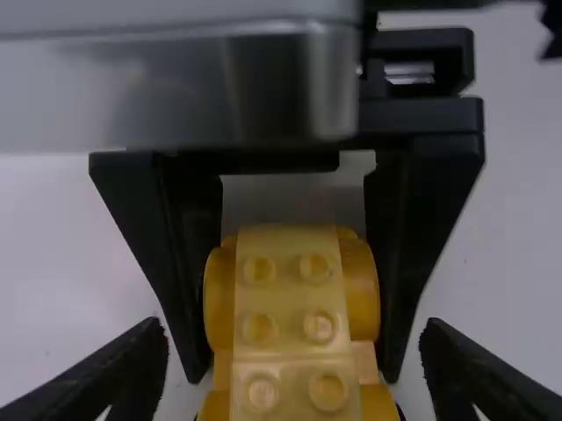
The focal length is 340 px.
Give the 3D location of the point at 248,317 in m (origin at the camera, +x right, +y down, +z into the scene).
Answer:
(-0.011, 0.028, 0.093)

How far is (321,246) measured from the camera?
103 millimetres

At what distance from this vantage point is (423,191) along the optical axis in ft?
0.278

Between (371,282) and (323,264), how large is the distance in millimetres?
16

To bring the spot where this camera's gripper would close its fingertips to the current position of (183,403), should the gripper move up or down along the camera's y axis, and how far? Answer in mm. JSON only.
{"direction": "down", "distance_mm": 33}

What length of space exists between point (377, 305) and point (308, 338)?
0.97 inches

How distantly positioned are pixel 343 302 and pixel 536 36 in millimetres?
229

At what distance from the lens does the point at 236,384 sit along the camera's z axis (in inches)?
3.40

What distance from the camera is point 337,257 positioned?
0.101 meters

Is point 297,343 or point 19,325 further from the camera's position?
point 19,325

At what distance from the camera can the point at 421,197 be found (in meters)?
0.086

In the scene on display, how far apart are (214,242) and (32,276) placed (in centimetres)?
8.8

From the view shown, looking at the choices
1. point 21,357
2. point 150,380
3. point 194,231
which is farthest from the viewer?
point 21,357

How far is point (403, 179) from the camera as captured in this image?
8.5cm

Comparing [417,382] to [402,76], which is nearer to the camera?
[402,76]

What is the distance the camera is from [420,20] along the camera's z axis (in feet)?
0.745

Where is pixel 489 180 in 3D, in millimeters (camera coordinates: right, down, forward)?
(95, -16, 162)

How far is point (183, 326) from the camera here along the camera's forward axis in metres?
0.109

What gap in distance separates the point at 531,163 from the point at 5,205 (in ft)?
0.847

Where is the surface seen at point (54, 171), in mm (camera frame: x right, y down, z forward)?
(-122, -22, 176)

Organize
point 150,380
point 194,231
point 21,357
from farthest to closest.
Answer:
point 21,357, point 194,231, point 150,380

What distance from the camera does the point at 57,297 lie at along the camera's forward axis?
142 millimetres

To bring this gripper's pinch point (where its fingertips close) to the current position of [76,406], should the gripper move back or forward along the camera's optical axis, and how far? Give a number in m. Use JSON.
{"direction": "back", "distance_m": 0.037}

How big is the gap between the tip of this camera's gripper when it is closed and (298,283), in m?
0.015

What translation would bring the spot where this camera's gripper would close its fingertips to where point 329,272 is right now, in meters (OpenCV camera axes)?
(0.011, -0.018, 0.003)

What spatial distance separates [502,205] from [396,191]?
0.095 meters

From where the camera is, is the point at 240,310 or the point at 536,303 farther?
the point at 536,303
